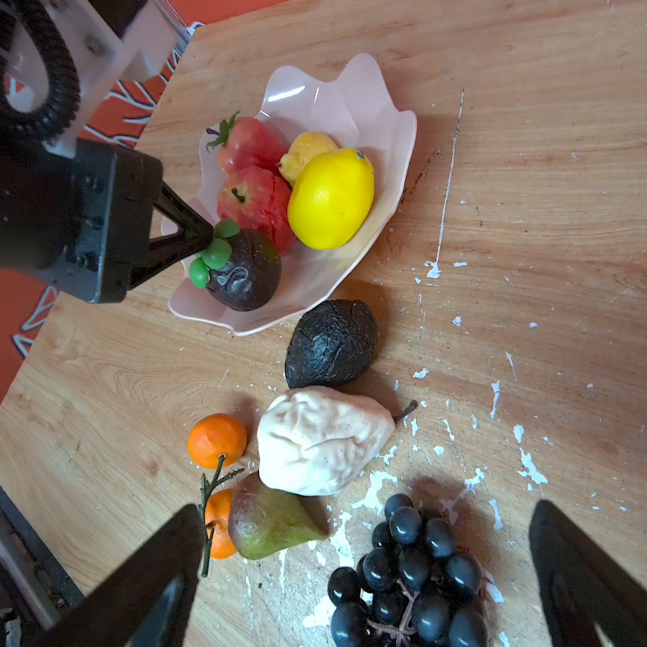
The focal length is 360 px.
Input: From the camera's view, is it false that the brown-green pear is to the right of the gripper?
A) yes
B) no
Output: A
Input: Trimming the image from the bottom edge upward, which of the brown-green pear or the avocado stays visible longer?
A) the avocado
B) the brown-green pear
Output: A
